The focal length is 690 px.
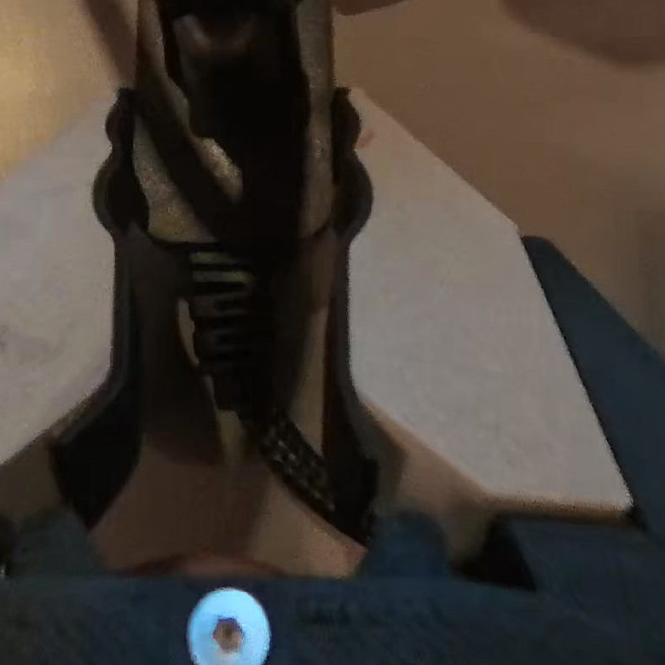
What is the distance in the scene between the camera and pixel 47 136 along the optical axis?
13.8 centimetres

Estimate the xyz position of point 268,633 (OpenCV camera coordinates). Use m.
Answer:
(-0.006, 0.021, 0.058)

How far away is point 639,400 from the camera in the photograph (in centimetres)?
8.1

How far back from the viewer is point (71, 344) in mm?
77

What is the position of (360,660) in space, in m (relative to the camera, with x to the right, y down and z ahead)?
(0.001, 0.022, 0.057)

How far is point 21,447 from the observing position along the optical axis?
0.221 feet

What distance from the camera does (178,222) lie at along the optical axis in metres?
0.118

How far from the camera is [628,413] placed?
0.261 feet

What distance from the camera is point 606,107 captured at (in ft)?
0.573

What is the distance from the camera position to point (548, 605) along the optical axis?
6.2 centimetres

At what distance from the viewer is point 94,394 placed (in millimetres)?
73
